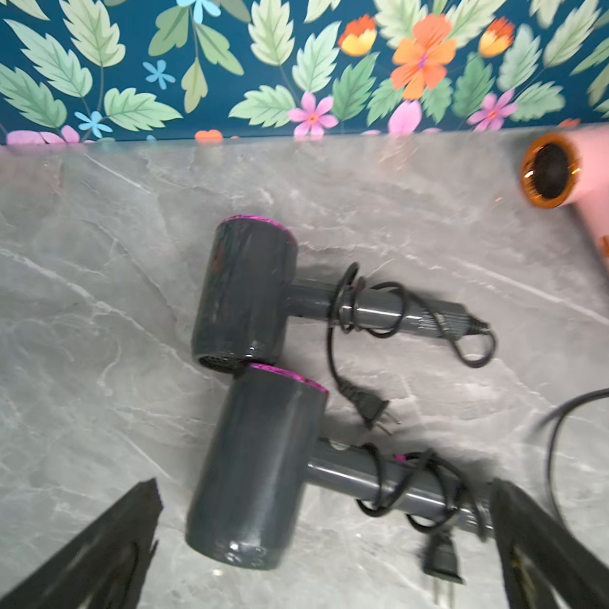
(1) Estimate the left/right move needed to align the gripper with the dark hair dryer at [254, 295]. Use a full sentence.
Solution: The off-center distance of the dark hair dryer at [254, 295] from the gripper centerline is 6.1 centimetres left.
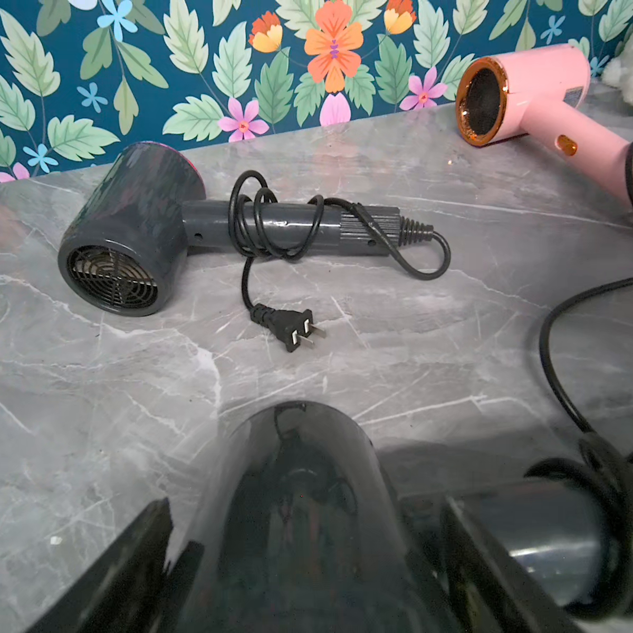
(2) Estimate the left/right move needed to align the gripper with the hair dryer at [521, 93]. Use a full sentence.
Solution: The off-center distance of the hair dryer at [521, 93] from the gripper centerline is 20.4 centimetres right.
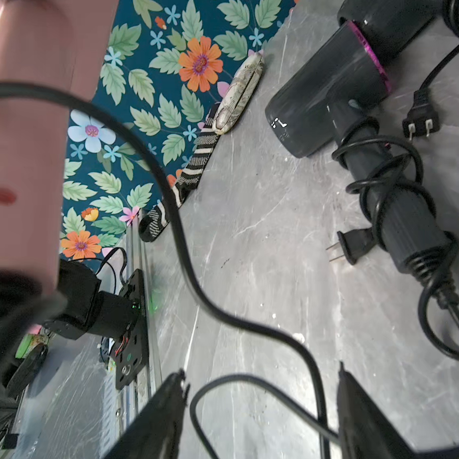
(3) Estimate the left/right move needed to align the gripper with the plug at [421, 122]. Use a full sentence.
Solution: The off-center distance of the plug at [421, 122] from the gripper centerline is 14.1 centimetres right.
